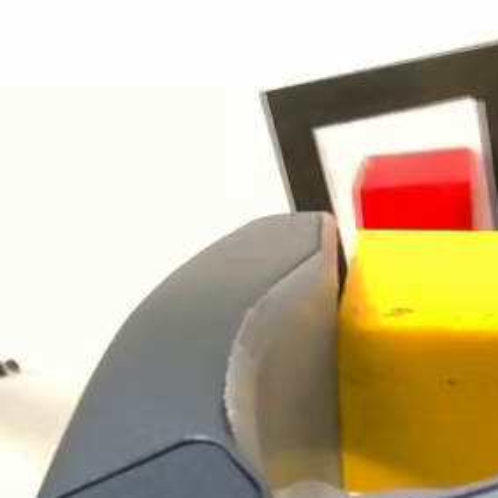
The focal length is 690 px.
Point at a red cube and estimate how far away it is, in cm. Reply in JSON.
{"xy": [421, 190], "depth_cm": 22.8}
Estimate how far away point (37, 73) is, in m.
0.274
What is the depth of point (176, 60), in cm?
26.2
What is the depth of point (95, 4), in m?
0.258
